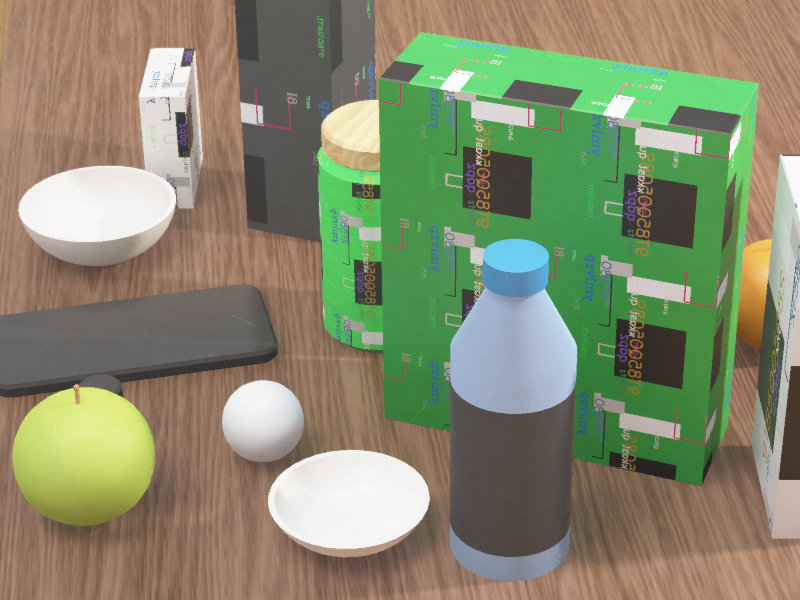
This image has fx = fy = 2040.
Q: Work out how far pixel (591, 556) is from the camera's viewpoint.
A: Estimated at 100.4 cm.
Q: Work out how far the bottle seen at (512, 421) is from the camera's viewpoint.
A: Estimated at 93.9 cm.
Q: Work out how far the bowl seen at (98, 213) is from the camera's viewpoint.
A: Estimated at 128.7 cm.
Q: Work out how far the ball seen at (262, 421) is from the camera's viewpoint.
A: Estimated at 104.7 cm.
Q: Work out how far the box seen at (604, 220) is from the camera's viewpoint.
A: Estimated at 99.2 cm.
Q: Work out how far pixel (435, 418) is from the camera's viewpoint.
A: Estimated at 109.3 cm.
